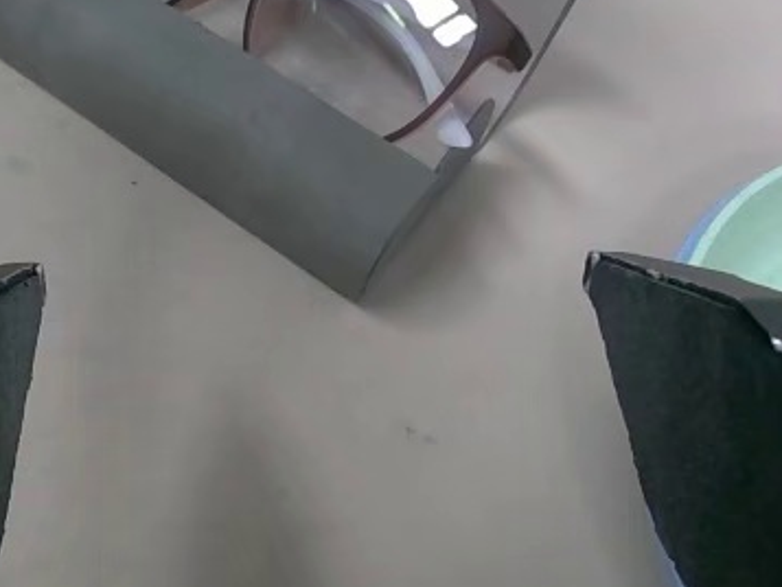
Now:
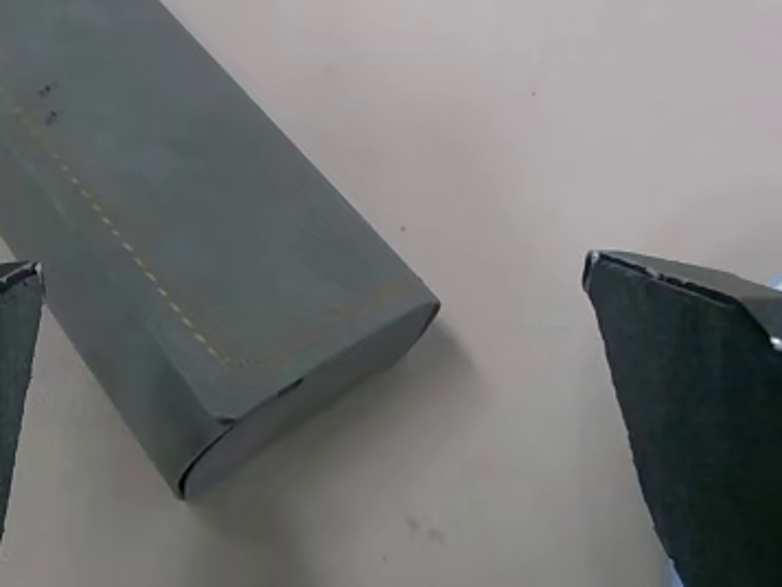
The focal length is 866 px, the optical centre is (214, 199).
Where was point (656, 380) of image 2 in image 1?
on the gripper
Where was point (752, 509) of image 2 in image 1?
on the gripper
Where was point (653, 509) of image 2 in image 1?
on the gripper
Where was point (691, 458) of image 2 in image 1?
on the gripper
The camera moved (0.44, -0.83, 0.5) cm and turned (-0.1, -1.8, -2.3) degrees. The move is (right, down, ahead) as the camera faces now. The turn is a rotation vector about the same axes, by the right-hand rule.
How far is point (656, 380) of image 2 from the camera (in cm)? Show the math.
In image 1: it moves with the camera, so can't triangulate
Estimated depth ≈ 7.9 cm
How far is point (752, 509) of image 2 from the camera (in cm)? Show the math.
In image 1: it moves with the camera, so can't triangulate
Estimated depth ≈ 6.5 cm
